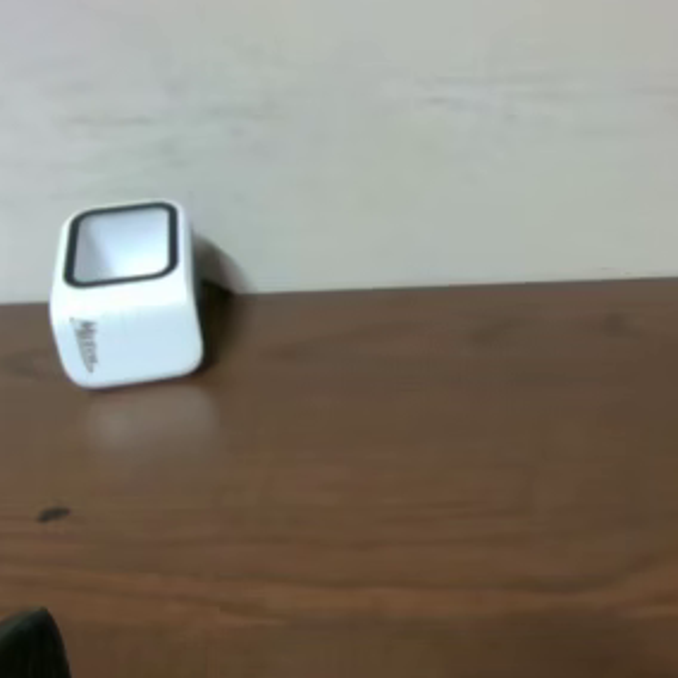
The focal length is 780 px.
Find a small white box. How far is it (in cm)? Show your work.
Pixel: (127, 282)
Endpoints: (51, 304), (195, 285)
Size in the image = √((195 − 51)² + (304 − 285)²) = 145 px
Actual size ≈ 8.6 cm
Distance from the camera = focal length × actual size ÷ size in the image = 780 × 8.6 ÷ 145 = 46.3 cm
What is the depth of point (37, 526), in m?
0.383
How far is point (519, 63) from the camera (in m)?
0.520
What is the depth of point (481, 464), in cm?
40.6
